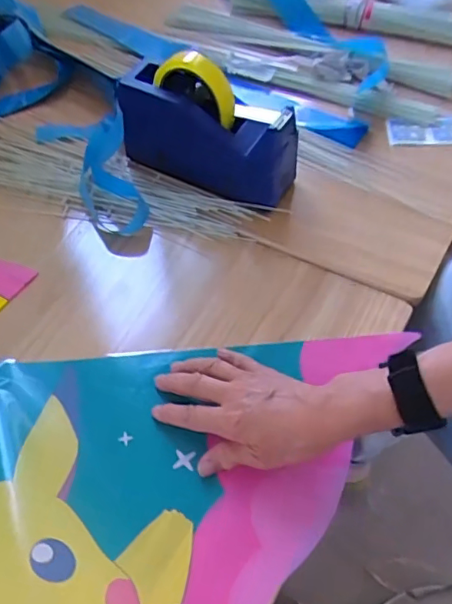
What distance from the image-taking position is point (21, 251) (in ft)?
1.980

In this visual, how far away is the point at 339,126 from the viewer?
71.7 centimetres

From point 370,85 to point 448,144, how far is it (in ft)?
0.419

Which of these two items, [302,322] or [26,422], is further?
[302,322]

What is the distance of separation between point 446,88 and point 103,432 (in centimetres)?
60.7

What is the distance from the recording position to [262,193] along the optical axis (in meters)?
0.616

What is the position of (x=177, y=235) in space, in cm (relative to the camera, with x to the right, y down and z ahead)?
(-5.7, -7.1, 62.2)

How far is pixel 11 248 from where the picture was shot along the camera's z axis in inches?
23.81

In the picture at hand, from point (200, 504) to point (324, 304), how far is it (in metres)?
0.248

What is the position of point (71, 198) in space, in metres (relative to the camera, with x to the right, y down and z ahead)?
(-0.186, -0.119, 0.653)

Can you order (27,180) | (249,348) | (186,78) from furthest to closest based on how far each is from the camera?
1. (27,180)
2. (186,78)
3. (249,348)

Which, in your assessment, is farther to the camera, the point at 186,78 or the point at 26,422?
the point at 186,78

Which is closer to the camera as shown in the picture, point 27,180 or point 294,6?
point 27,180

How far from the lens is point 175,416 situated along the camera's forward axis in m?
0.465

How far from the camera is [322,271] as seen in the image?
1.948 ft

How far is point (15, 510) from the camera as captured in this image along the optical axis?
0.403 meters

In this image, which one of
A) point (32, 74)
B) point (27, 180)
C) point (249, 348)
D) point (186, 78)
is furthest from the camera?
point (32, 74)

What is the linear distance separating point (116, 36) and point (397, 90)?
0.403 metres

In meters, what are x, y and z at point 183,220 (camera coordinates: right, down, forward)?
(-0.050, -0.088, 0.628)

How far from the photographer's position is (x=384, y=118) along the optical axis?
0.726m

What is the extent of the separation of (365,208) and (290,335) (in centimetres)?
19.1

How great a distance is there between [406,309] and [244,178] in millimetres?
223

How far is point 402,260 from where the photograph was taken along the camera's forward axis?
60.1 centimetres
